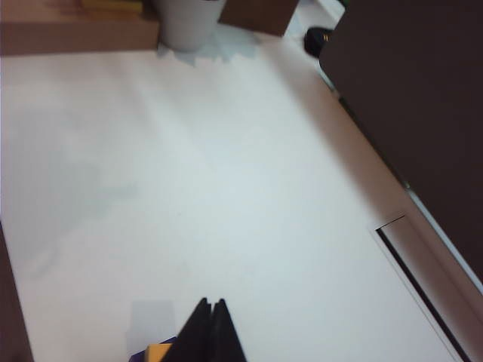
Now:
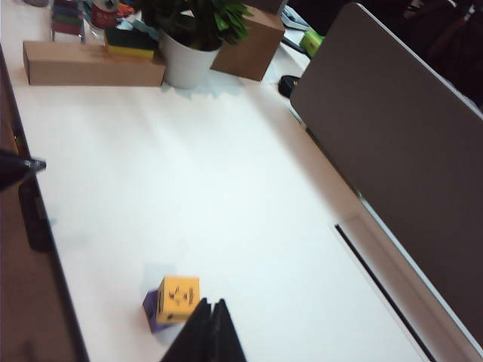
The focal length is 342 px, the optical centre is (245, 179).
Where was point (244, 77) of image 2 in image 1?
[261, 32]
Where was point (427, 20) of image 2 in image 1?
out of view
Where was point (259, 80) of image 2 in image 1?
[281, 35]
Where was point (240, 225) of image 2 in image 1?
[257, 236]
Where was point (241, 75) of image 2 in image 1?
[258, 30]
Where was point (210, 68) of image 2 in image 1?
[219, 21]
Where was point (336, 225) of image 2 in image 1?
[378, 228]
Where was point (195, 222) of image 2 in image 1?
[199, 236]
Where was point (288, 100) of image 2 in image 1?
[317, 61]
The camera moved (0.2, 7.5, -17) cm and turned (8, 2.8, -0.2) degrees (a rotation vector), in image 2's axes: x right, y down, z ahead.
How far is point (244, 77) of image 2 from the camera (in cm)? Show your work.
Same point in image 1: (261, 32)
Lens distortion: small
With the camera's turn undone = (261, 32) rotated by (-8, -2.8, 0.2) degrees = (244, 86)
Disparity in y = 86 - 77 = 9 px, too small to triangulate
Depth by eye: about 107.0 cm
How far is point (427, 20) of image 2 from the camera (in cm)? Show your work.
Same point in image 1: out of view, so can't triangulate
Depth by eye: about 188.9 cm
